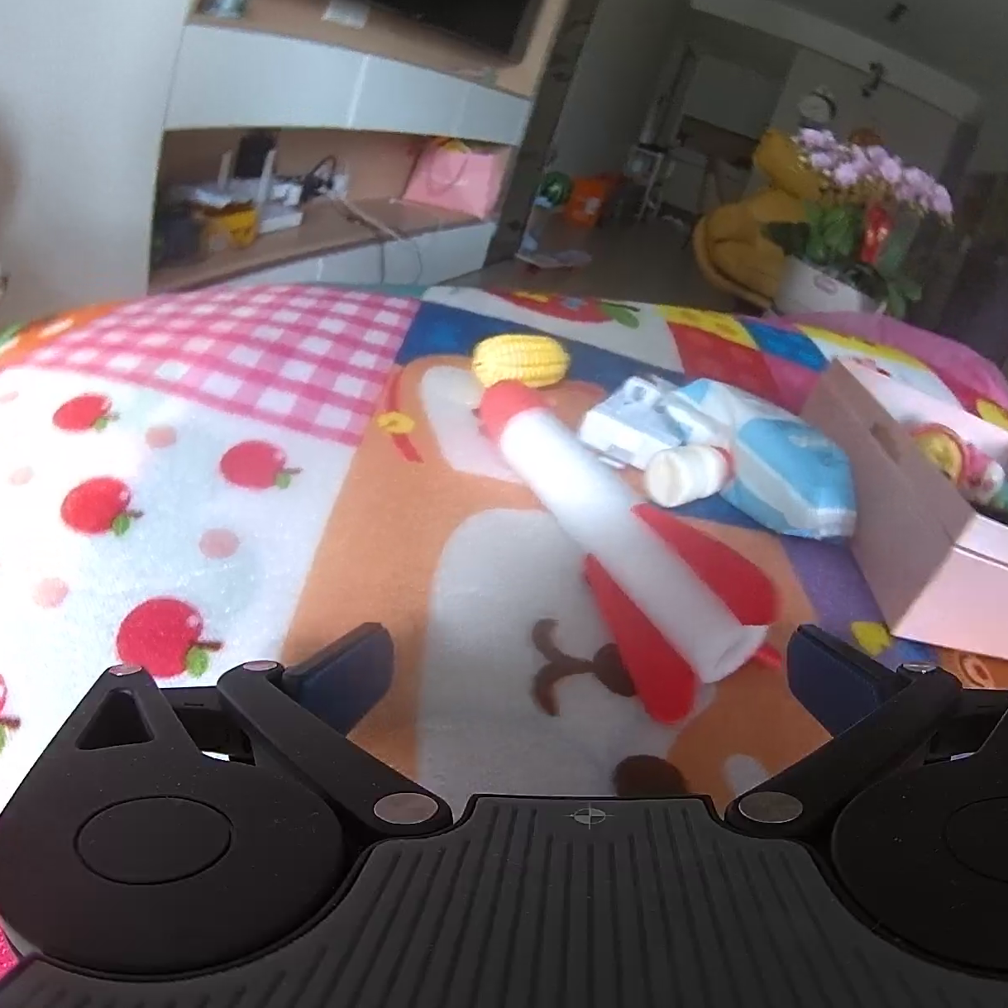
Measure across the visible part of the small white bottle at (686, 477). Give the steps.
True size: about 2.6 cm
Edges: (677, 447), (694, 500)
Apparent size = sqrt((694 - 677)^2 + (500 - 447)^2) = 56 px
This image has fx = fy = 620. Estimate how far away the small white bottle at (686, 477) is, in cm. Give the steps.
Depth = focal length * true size / apparent size = 620 * 2.6 / 56 = 28.8 cm
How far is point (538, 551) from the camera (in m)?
0.232
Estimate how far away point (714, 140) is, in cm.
514.7
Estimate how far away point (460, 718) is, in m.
0.158
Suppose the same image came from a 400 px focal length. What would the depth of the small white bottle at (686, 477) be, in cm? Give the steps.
Depth = focal length * true size / apparent size = 400 * 2.6 / 56 = 18.6 cm
